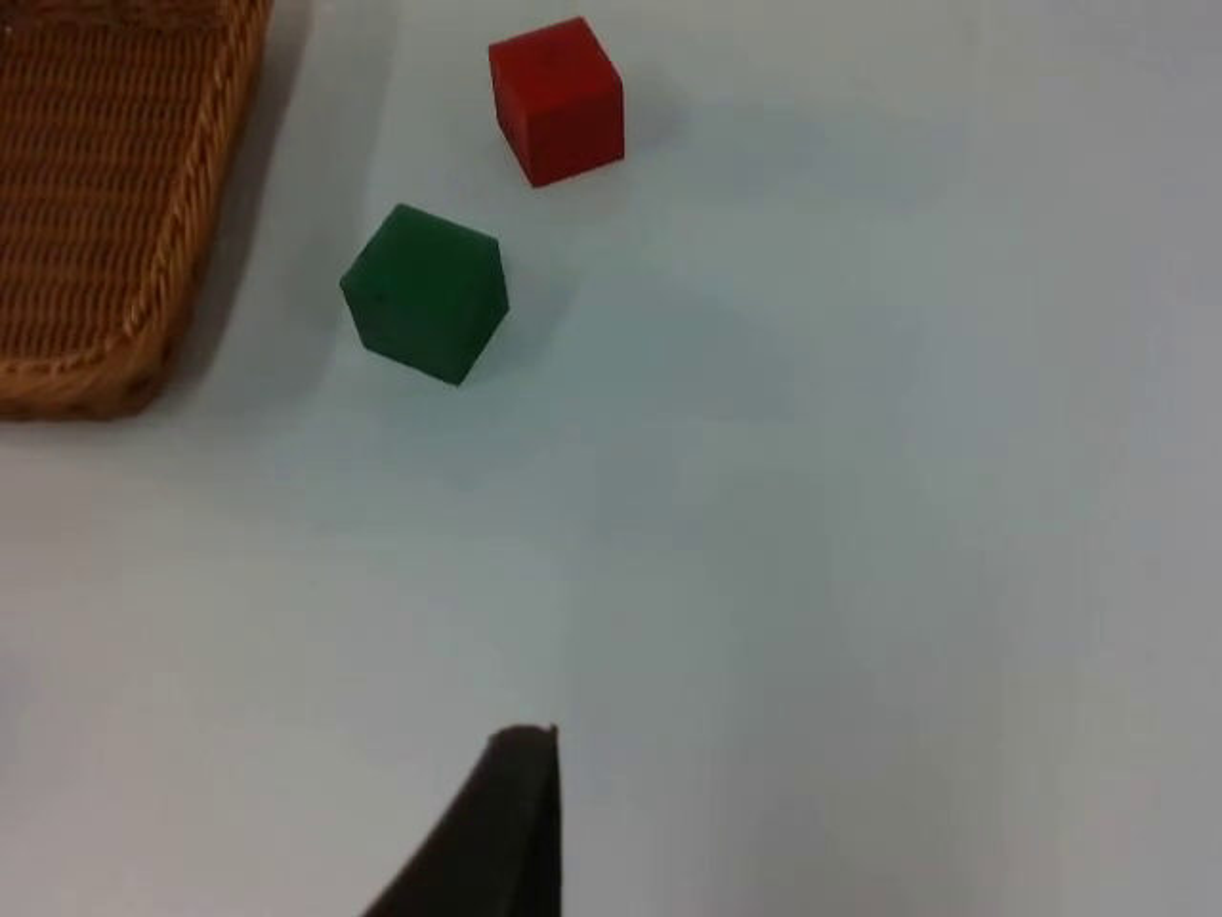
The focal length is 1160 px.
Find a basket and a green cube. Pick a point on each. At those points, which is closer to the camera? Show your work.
Basket: pixel (125, 94), depth ≈ 59.1 cm
Green cube: pixel (426, 297), depth ≈ 48.3 cm
Compare the depths: 48.3 < 59.1
Closer: green cube
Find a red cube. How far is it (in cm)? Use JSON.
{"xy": [558, 86], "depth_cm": 53.5}
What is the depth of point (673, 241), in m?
0.554
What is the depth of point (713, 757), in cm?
43.6
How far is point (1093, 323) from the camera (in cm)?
52.7
